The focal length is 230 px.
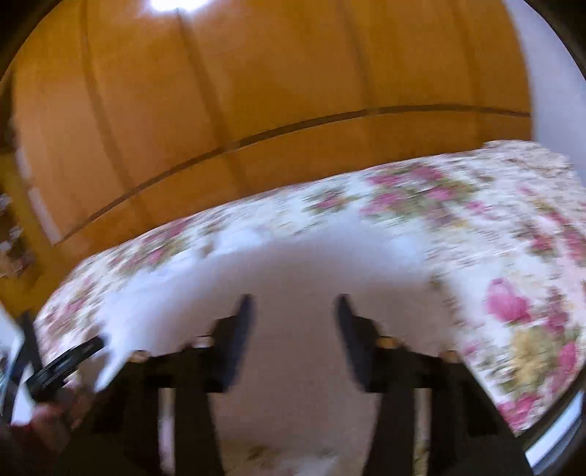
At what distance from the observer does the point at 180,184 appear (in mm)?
606

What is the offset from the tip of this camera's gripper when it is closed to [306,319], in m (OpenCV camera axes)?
(0.012, 0.037, 0.083)

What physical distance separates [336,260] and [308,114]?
1.338ft

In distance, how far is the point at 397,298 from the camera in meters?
0.21

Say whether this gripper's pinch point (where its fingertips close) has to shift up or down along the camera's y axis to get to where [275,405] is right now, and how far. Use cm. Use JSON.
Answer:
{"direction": "down", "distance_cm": 9.3}

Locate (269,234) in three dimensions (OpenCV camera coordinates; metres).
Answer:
(-0.038, -0.017, 0.364)

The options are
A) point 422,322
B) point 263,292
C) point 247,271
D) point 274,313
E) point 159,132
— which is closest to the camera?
point 422,322

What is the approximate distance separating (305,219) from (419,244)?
19.2 centimetres

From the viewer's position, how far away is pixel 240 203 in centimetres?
53.3

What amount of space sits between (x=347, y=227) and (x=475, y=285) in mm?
201

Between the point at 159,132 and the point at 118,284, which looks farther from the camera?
the point at 159,132

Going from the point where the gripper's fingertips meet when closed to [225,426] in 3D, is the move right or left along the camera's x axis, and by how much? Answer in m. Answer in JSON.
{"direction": "left", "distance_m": 0.057}

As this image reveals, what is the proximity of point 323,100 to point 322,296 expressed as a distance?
47.6 cm

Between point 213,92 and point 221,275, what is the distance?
18.42 inches

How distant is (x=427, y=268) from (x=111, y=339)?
48.5 centimetres

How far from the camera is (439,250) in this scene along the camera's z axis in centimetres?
23.9

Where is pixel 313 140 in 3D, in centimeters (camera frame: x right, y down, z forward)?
(5.5, -26.9, 53.2)

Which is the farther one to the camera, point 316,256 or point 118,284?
point 118,284

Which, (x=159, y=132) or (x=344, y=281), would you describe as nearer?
(x=344, y=281)

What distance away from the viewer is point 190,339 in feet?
0.74

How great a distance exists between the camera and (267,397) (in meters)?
0.15

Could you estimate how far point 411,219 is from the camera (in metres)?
0.31

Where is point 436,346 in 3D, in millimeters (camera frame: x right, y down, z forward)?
(125, 89, 152)

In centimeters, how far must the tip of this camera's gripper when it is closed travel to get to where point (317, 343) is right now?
8.1

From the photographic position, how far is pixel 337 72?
421 millimetres

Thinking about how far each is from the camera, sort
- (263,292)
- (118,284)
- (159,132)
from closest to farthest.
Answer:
(263,292) → (118,284) → (159,132)

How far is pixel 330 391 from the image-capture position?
0.15 metres
